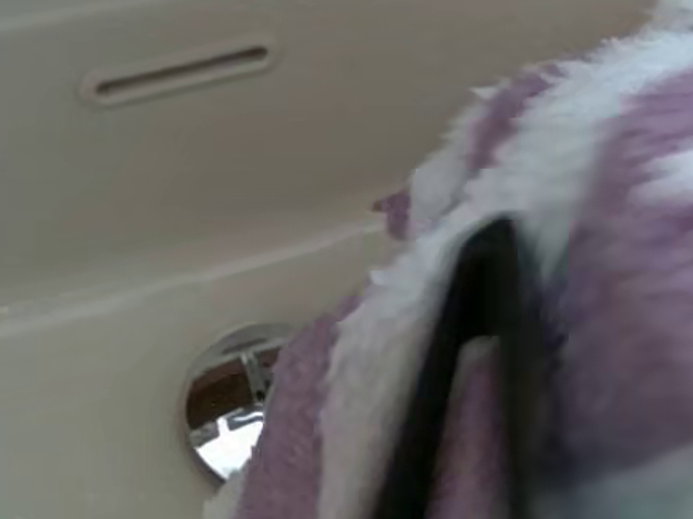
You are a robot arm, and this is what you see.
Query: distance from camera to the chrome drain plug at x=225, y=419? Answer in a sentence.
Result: From the lens, the chrome drain plug at x=225, y=419 is about 17.0 inches away.
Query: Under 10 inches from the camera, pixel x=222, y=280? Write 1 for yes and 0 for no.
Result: 0
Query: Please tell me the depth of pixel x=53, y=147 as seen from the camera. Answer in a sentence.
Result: In camera coordinates, pixel x=53, y=147 has a depth of 15.8 inches.
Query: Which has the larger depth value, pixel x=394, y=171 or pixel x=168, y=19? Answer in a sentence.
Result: Out of pixel x=394, y=171 and pixel x=168, y=19, the one further from the camera is pixel x=394, y=171.
